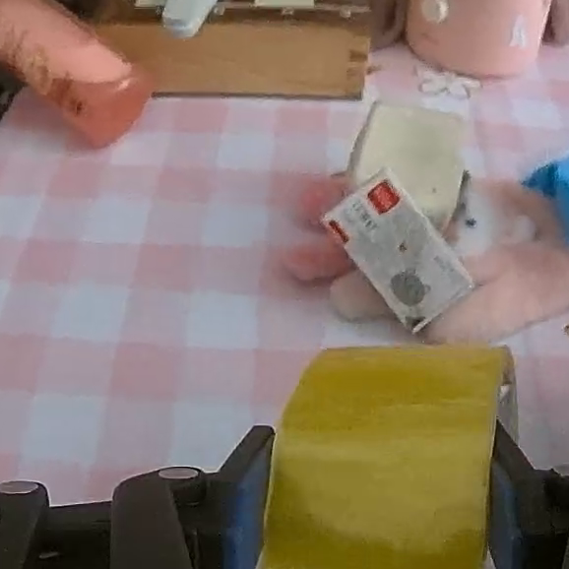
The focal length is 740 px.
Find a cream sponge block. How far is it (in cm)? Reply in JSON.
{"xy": [409, 159], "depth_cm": 29.1}
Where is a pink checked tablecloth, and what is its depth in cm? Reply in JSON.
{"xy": [103, 292], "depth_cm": 27.6}
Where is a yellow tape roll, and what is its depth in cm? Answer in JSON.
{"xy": [384, 489], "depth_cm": 11.9}
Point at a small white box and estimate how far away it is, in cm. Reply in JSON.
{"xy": [399, 248], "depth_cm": 26.7}
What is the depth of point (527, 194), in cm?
32.0
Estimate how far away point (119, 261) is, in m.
0.288
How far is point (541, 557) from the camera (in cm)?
9.5
